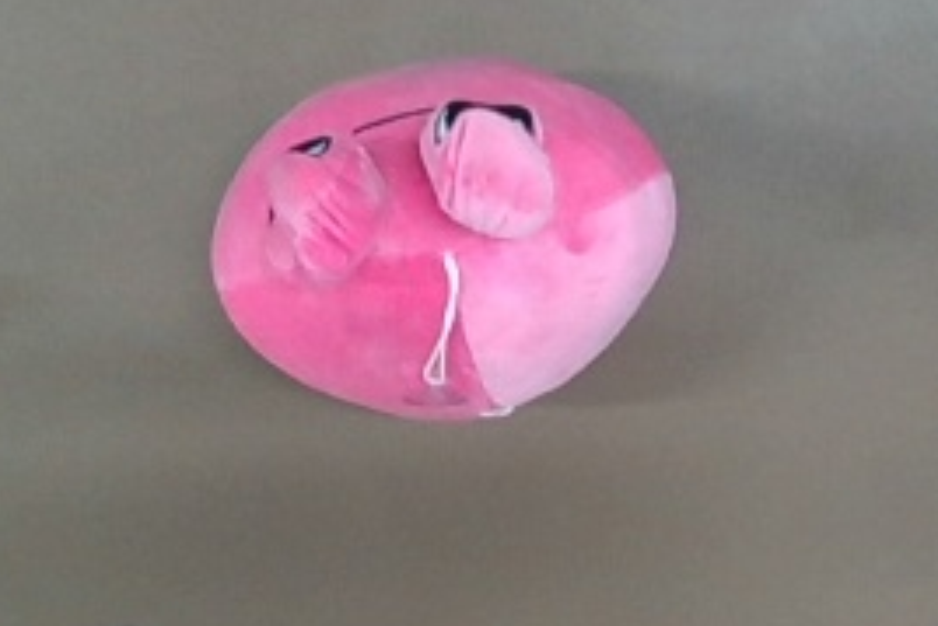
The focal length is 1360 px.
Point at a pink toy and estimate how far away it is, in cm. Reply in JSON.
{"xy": [442, 232], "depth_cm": 48.1}
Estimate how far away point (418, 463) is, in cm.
64.7
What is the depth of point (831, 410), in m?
0.640
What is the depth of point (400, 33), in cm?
64.0
